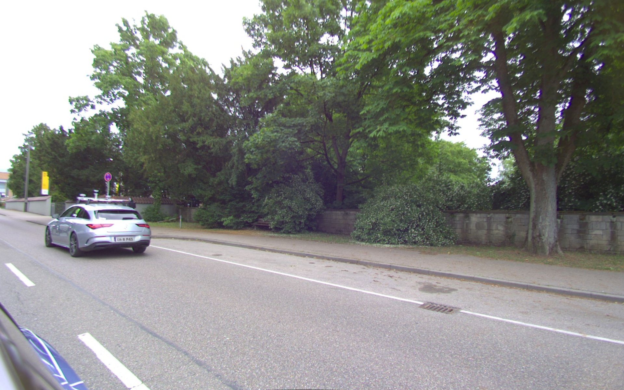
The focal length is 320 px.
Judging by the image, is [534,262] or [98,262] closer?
[98,262]

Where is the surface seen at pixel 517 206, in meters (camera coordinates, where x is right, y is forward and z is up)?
(8.24, 12.72, -0.48)

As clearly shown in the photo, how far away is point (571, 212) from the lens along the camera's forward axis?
36.1 ft

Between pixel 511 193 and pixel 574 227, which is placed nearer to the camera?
pixel 574 227

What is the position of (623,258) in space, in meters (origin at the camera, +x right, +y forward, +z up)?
(8.99, 9.23, -1.80)

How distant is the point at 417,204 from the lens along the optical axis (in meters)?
12.7

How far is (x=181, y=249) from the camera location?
11371 millimetres

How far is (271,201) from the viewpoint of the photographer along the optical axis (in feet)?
52.8

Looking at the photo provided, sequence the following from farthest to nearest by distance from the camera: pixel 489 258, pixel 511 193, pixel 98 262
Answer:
pixel 511 193
pixel 489 258
pixel 98 262

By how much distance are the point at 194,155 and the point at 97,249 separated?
1296 centimetres

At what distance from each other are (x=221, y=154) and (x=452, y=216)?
1304 cm

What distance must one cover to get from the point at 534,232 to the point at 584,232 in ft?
7.30

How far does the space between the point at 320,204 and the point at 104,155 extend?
19.9m

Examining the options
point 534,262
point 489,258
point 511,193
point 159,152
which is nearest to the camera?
point 534,262

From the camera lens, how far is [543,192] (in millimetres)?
10003

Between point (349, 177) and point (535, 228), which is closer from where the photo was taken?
point (535, 228)

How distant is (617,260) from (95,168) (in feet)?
97.8

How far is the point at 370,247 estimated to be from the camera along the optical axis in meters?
11.9

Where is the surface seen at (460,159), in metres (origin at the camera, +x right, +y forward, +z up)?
(26.01, 54.94, 5.61)

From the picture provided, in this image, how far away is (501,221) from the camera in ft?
40.5

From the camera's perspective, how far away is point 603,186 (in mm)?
10899

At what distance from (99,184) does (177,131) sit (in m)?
13.8

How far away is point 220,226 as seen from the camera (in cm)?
2037
